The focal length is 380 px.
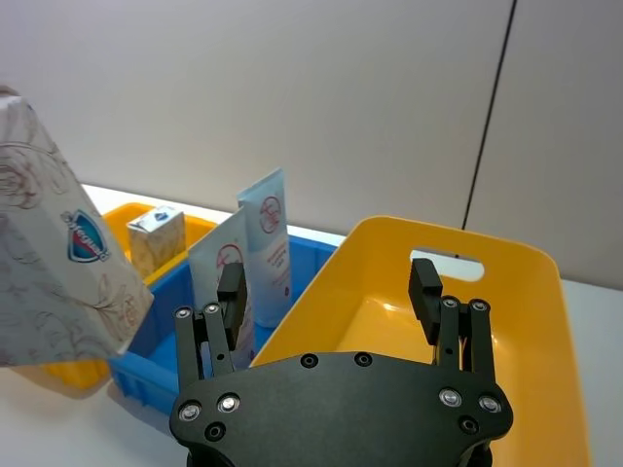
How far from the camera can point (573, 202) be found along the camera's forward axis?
456mm

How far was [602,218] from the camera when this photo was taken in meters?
0.453

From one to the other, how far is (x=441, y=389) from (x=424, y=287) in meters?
0.055

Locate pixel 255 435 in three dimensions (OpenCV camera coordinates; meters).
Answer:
(-0.015, 0.054, 0.101)

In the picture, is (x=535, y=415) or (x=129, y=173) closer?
(x=535, y=415)

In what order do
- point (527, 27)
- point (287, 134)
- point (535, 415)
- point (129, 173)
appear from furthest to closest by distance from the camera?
point (129, 173), point (287, 134), point (527, 27), point (535, 415)

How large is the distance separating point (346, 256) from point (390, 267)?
2.98 inches

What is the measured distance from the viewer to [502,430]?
3.93 inches

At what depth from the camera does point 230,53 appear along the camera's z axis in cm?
52.6

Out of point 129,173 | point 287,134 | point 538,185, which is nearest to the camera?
point 538,185

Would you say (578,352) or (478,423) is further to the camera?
(578,352)

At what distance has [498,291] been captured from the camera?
376mm

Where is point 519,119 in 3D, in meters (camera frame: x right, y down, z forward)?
(0.234, -0.128, 0.432)

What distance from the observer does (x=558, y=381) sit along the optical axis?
0.246m

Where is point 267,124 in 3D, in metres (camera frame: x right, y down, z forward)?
(-0.068, -0.159, 0.563)

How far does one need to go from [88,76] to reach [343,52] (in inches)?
17.93

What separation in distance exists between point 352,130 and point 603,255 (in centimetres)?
35.4

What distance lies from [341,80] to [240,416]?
17.99 inches

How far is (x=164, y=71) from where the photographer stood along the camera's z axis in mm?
581

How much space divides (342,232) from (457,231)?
25.8 centimetres

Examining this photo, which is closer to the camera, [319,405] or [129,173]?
[319,405]

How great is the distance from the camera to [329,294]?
0.355 meters

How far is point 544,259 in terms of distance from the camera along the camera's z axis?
33.2cm
